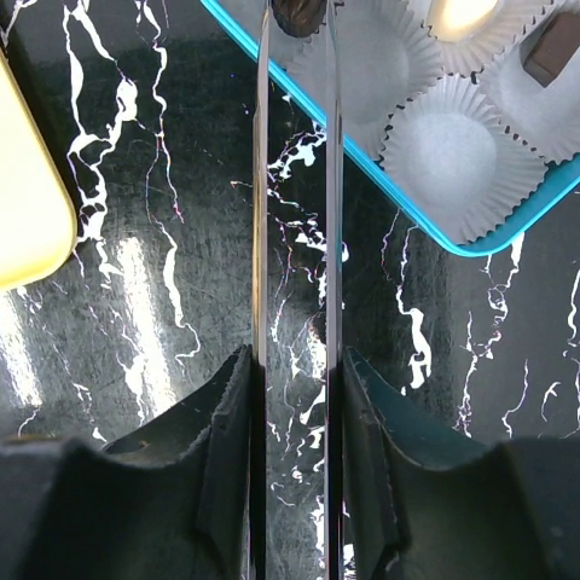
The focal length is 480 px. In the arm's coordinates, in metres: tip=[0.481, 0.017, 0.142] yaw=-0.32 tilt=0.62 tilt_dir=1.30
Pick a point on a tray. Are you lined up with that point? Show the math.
Tray: at (564, 175)
Going straight down, the gripper lands at: (306, 272)
Gap right in the image ≈ 0.120 m
Gap up in the image ≈ 0.054 m
Image right, in the arm's axes = (cos(yaw), sin(yaw)) = (cos(-0.32), sin(-0.32)) = (0.949, -0.315)
Image up, in the arm's axes = (-sin(yaw), cos(yaw)) = (0.315, 0.949)
Move = gap right × image right + gap up × image up = 0.120 × (0.949, -0.315) + 0.054 × (0.315, 0.949) = (0.131, 0.013) m
Goal = tip + move = (0.481, 0.017) + (0.131, 0.013) = (0.612, 0.030) m
Length of the move = √(0.131² + 0.013²) = 0.132 m
Lined up (within 0.02 m)? 0.132 ≥ 0.02, so no
